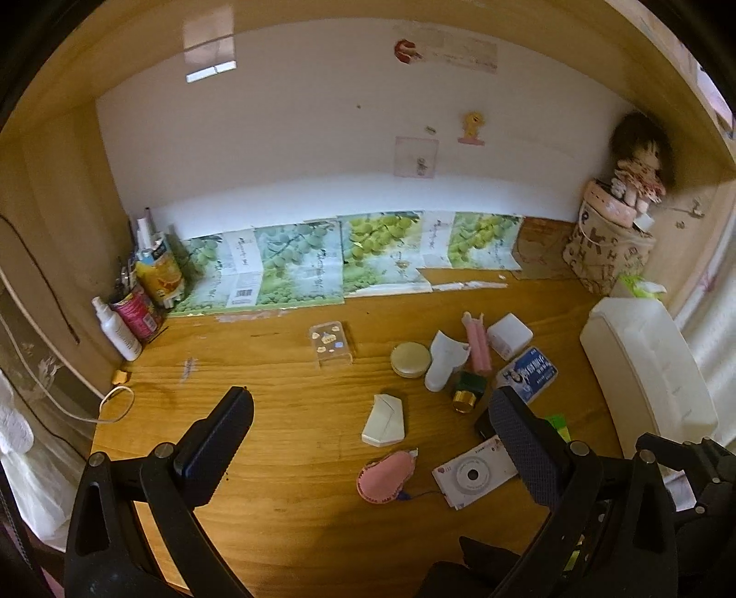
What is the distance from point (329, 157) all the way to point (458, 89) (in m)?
0.233

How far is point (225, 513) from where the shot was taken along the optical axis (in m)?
0.228

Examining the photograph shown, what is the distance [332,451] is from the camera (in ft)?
0.969

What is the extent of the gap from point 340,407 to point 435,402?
0.120 m

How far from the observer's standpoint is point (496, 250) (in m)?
0.553

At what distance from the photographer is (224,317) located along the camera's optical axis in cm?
43.9

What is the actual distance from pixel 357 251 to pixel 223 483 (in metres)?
0.442

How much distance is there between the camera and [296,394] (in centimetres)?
34.7

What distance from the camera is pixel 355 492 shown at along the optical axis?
26.1 cm

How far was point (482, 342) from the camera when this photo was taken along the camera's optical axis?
375 millimetres

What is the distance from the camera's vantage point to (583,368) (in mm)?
357

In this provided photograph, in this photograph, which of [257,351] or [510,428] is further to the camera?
[257,351]

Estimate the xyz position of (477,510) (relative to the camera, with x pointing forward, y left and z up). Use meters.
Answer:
(0.237, -0.120, -0.225)

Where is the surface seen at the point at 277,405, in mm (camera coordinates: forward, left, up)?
(334, 117, -126)

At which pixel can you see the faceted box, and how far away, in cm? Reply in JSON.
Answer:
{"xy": [383, 421], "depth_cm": 29.7}

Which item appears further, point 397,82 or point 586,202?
point 586,202

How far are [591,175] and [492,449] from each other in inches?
22.75

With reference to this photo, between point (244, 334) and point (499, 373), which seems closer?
point (499, 373)
